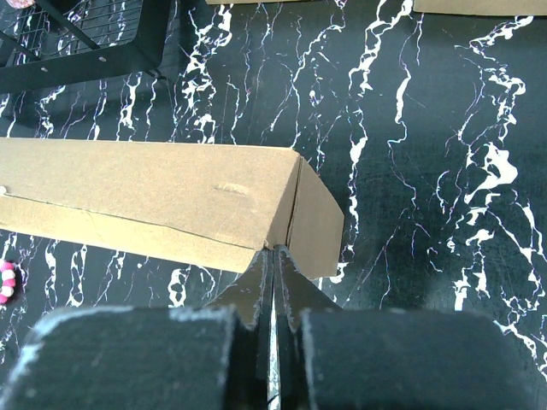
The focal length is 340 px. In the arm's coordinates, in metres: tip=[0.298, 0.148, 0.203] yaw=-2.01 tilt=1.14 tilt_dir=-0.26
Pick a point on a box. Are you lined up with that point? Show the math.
Box: at (197, 204)
Going straight down, the gripper lands at: (323, 265)
Offset right in the image ≈ -0.028 m
Offset up in the image ≈ 0.020 m
Image right, in the arm's axes = (cos(yaw), sin(yaw)) = (cos(-2.01), sin(-2.01)) = (-0.425, -0.905)
Image up, in the arm's axes = (-sin(yaw), cos(yaw)) = (0.905, -0.425)
Move = offset right * image right + offset up * image up = -0.028 * (-0.425, -0.905) + 0.020 * (0.905, -0.425) = (0.030, 0.017) m
Target = tip + move = (0.298, 0.148) + (0.030, 0.017) = (0.328, 0.165) m
Length of the move = sqrt(0.030^2 + 0.017^2) = 0.034 m
Lined up (within 0.02 m)? 0.034 >= 0.02, so no
